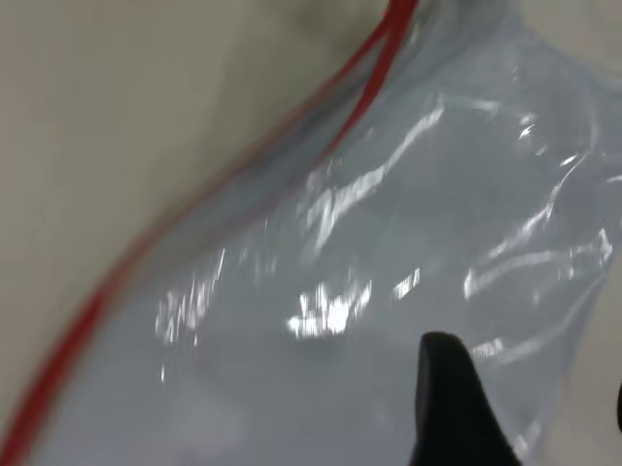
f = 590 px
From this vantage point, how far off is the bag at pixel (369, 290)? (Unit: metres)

0.315

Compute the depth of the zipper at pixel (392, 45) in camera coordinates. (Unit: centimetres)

34.5

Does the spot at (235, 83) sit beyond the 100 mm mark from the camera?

Yes

